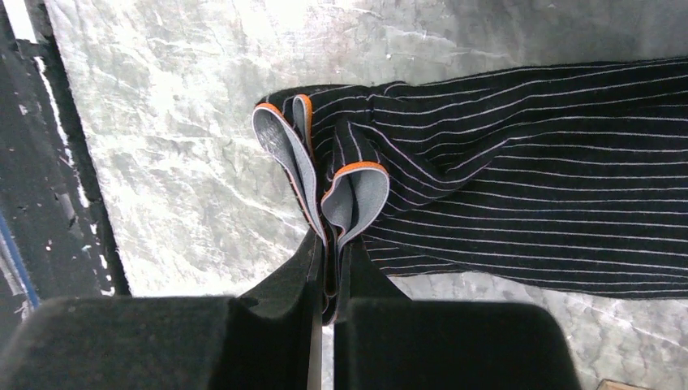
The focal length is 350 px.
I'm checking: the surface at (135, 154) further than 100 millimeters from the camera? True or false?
true
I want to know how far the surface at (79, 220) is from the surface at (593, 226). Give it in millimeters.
253 millimeters
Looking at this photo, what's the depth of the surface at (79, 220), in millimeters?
195 millimeters
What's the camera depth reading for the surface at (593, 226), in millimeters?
137 millimeters
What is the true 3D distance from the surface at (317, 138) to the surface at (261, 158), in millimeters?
48 millimeters
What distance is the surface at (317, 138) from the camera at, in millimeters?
126 millimeters
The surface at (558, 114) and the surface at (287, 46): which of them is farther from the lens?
the surface at (287, 46)
